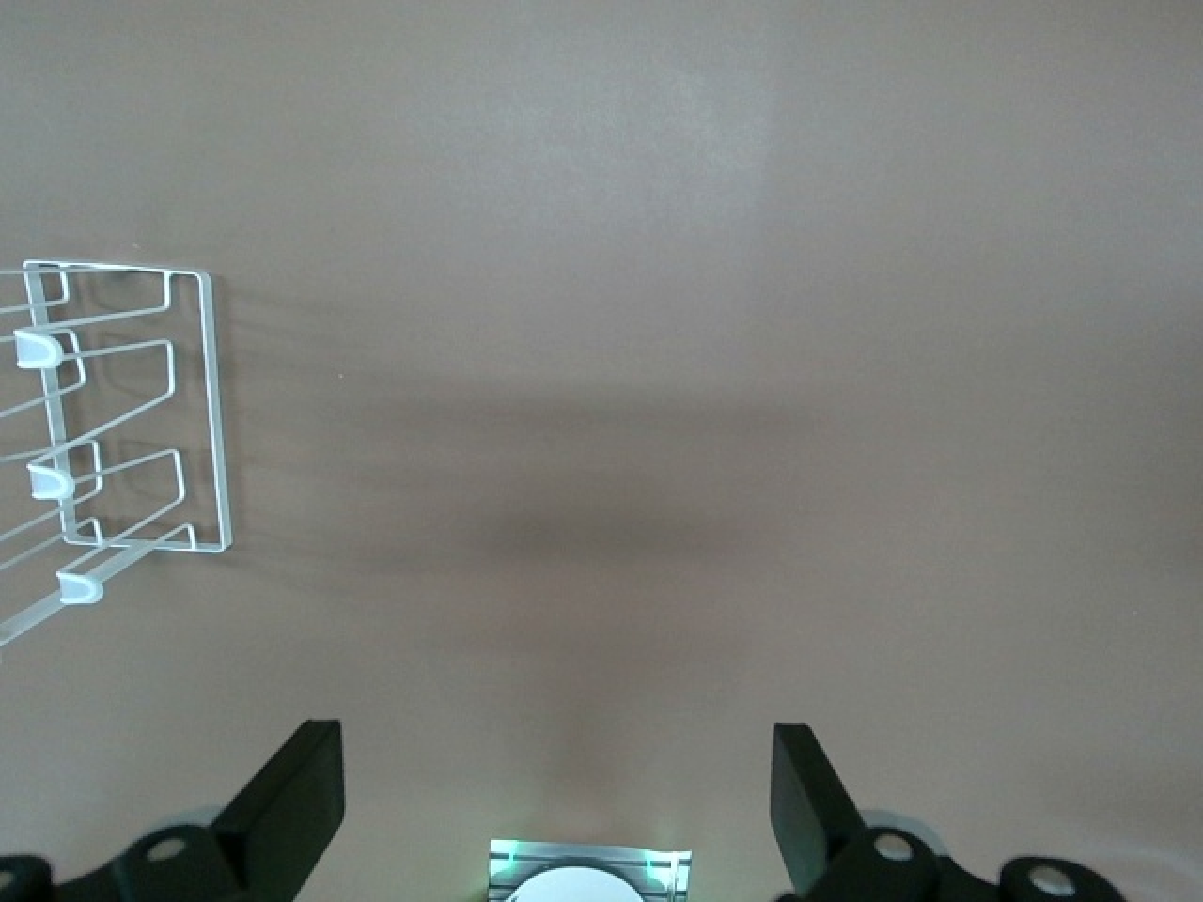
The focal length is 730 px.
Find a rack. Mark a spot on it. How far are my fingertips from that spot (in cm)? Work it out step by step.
Where the fingertips would meet: pixel (561, 734), depth ≈ 16.4 cm
Rack: pixel (102, 333), depth ≈ 55.7 cm
Forward = object depth − fingertip depth = 55.7 − 16.4 = 39.3 cm
Right of the fingertips ≈ -37.9 cm
Down from the fingertips ≈ -15.9 cm
Straight-line distance = √(forward² + right² + down²) = √(39.3² + (-37.9)² + (-15.9)²) = 56.9 cm
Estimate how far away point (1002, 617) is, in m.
0.627
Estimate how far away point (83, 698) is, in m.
0.655
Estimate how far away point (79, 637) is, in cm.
63.7
